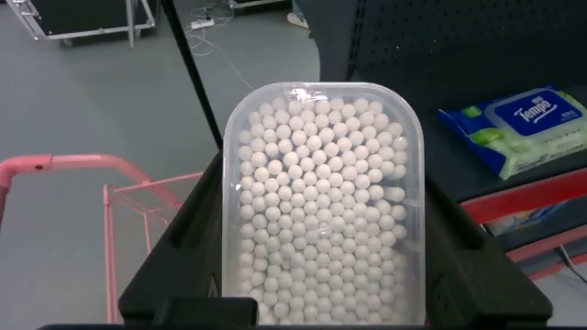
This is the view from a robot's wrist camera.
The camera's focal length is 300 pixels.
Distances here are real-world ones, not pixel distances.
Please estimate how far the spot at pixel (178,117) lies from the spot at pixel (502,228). ~1621 mm
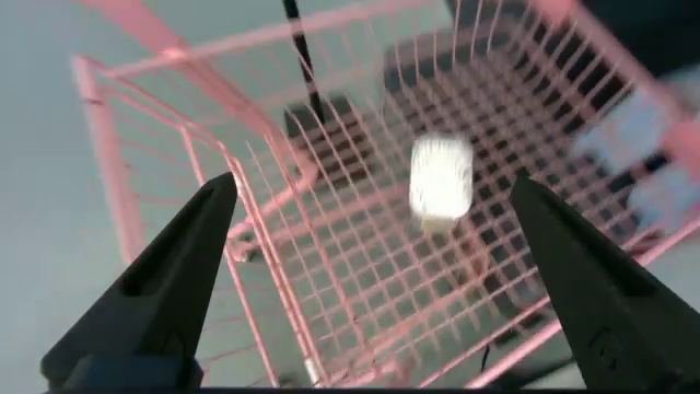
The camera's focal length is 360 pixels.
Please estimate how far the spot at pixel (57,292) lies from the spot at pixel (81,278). ~70 mm
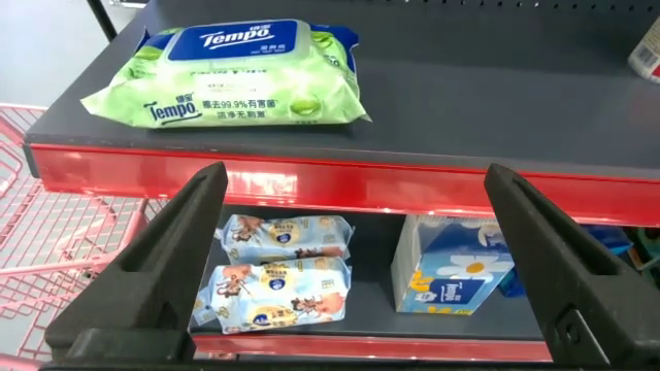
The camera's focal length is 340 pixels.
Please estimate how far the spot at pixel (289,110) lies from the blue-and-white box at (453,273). ~376 mm
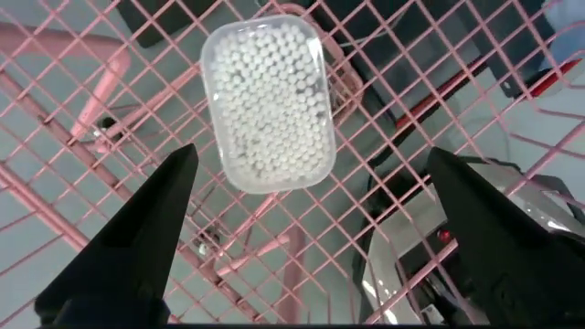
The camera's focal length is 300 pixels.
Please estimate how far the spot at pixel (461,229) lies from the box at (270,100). ~103 mm
